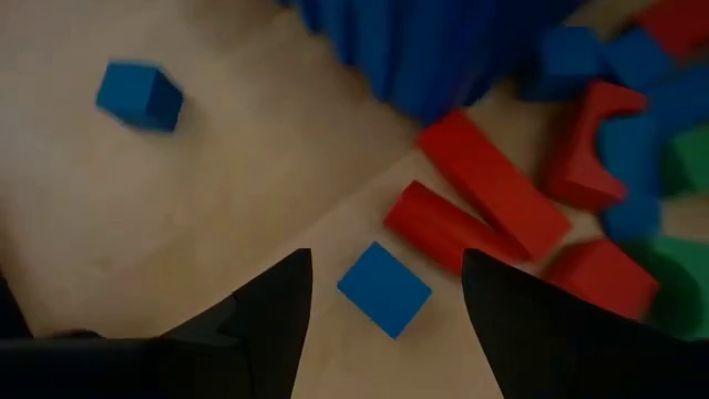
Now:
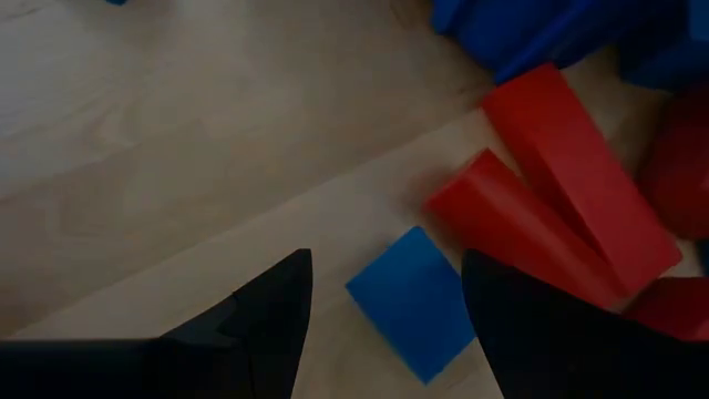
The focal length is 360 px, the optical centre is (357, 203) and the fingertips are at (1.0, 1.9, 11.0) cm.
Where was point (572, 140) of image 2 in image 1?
[479, 162]
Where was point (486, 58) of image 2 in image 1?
[413, 113]
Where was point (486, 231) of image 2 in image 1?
[425, 234]
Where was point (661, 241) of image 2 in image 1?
[557, 220]
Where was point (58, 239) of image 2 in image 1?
[160, 288]
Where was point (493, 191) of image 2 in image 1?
[422, 208]
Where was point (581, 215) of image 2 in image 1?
[493, 213]
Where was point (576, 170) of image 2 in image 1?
[485, 182]
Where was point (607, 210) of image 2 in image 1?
[512, 206]
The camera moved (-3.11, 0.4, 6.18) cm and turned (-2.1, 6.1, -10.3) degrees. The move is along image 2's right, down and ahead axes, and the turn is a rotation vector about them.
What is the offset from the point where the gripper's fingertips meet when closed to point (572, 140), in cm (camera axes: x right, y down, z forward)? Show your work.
In image 1: (479, 162)
Lens distortion: small
With the camera's turn undone = (479, 162) rotated by (2.1, -6.1, 10.3) degrees = (444, 169)
Disparity in x = 444 - 572 = -128 px
Pixels from centre = 444 - 357 = 87 px
Depth = (focal length · move right - pixels from centre · move ahead) / disparity = (360 · (-3.11) - 87 · 6.18) / (-128) = (-1119.6 - 537.66) / (-128) = -1657.26 / (-128) = 12.9 cm
Right of the camera = (x - centre x) · depth / focal length = (572 - 357) · 12.9 / 360 = 7.7 cm
Down from the camera = (y - centre y) · depth / focal length = (140 - 203) · 12.9 / 360 = -2.3 cm
From the fingertips = (right, down, depth) - fingertips = (7.7, -2.3, 12.9) - (1.0, 1.9, 11.0) = (6.7, -4.2, 1.9) cm
Between the fingers? no
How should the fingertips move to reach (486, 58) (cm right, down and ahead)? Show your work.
In image 1: (413, 113)
Lens distortion: small
With the camera's turn undone = (413, 113) rotated by (2.1, -6.1, 10.3) degrees = (391, 108)
Disparity in x = 391 - 486 = -95 px
Pixels from centre = 391 - 357 = 34 px
Depth = (focal length · move right - pixels from centre · move ahead) / disparity = (360 · (-3.11) - 34 · 6.18) / (-95) = (-1119.6 - 210.12) / (-95) = -1329.72 / (-95) = 14.0 cm
Right of the camera = (x - centre x) · depth / focal length = (486 - 357) · 14.0 / 360 = 5.0 cm
Down from the camera = (y - centre y) · depth / focal length = (58 - 203) · 14.0 / 360 = -5.6 cm
From the fingertips = (right, down, depth) - fingertips = (5.0, -5.6, 14.0) - (1.0, 1.9, 11.0) = (4.0, -7.5, 3.0) cm
Between the fingers? no
